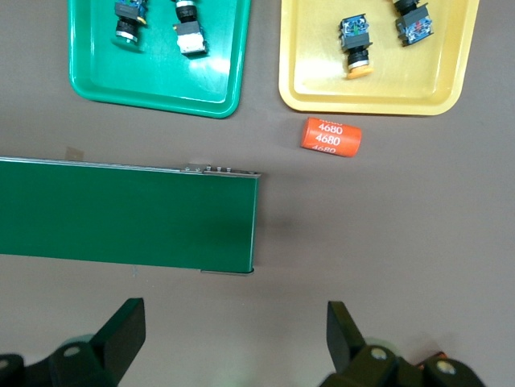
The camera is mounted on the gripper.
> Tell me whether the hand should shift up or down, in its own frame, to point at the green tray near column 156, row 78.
In the tool frame, pointing straight at the green tray near column 156, row 78 requires the gripper to move up.
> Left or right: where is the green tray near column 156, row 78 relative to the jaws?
Left, I think.
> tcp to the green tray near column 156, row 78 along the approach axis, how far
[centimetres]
Around 34.0 centimetres forward.
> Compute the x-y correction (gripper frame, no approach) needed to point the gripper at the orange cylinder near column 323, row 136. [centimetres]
The gripper should go 10.8 centimetres to the right and 11.0 centimetres up.
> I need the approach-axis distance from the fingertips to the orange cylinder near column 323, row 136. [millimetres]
311 millimetres forward.
